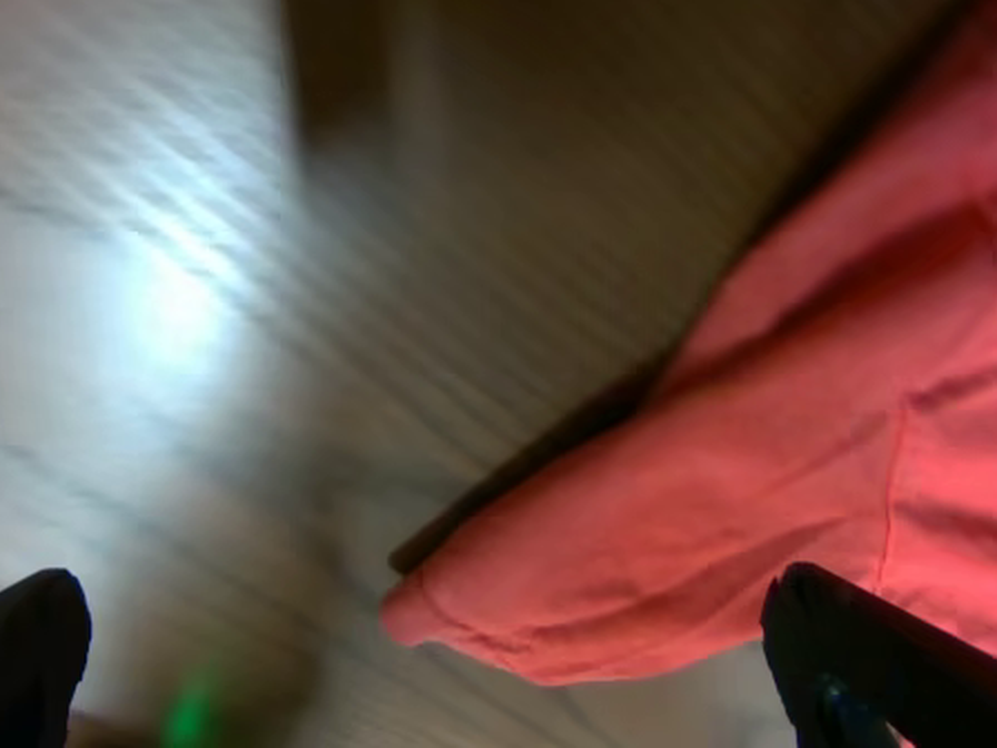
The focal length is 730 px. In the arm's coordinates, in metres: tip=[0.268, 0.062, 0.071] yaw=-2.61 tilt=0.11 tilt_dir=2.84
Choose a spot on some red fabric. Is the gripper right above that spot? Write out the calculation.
Red fabric: at (880, 435)
Going straight down, the gripper lands at: (398, 305)
Offset right in the image: about 0.129 m
Offset up in the image: about -0.039 m
Image right, in the arm's axes = (cos(yaw), sin(yaw)) = (cos(-2.61), sin(-2.61)) = (-0.862, -0.507)
Image up, in the arm's axes = (-sin(yaw), cos(yaw)) = (0.507, -0.862)
Move = offset right * image right + offset up * image up = 0.129 * (-0.862, -0.507) + (-0.039) * (0.507, -0.862) = (-0.131, -0.032) m
New position = tip + move = (0.268, 0.062) + (-0.131, -0.032) = (0.137, 0.030) m
Distance to move = sqrt((-0.131)^2 + (-0.032)^2) = 0.135 m
Lined up (within 0.02 m)? 0.135 >= 0.02, so no
